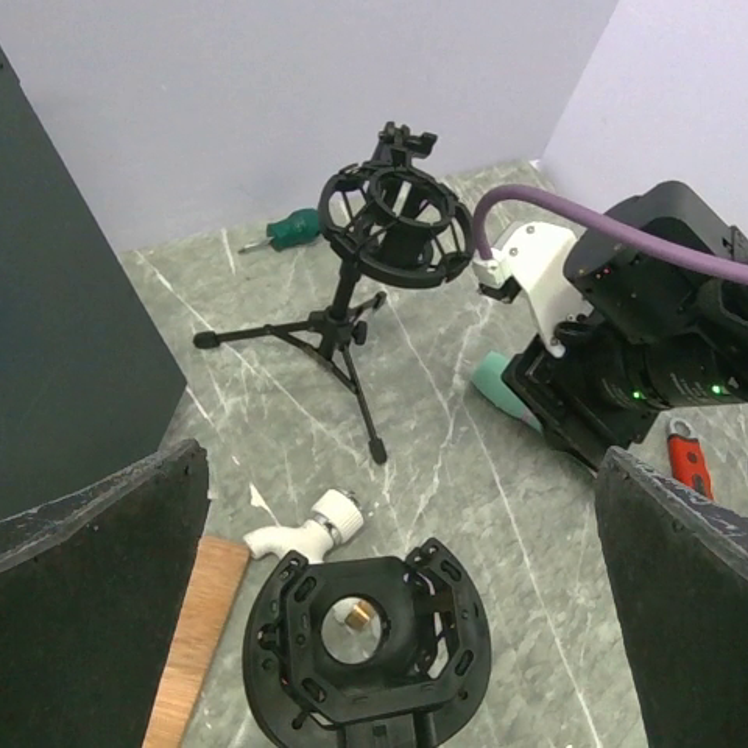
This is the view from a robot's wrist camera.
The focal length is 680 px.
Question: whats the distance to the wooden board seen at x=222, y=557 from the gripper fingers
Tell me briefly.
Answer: 37.2 cm, roughly.

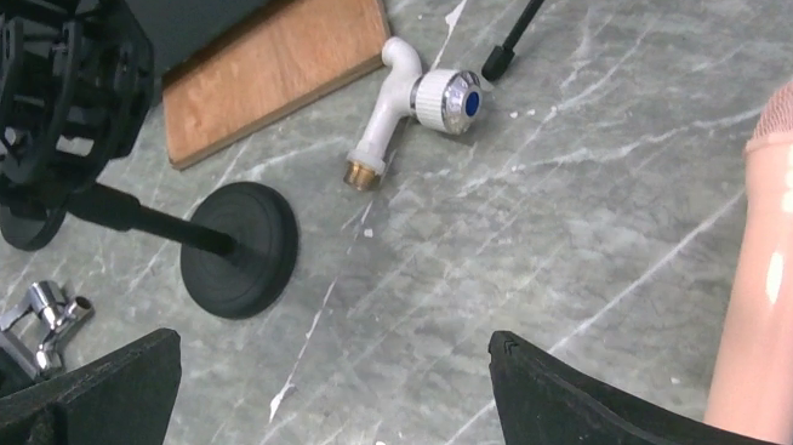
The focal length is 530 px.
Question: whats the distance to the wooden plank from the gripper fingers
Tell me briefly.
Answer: 32.5 cm, roughly.

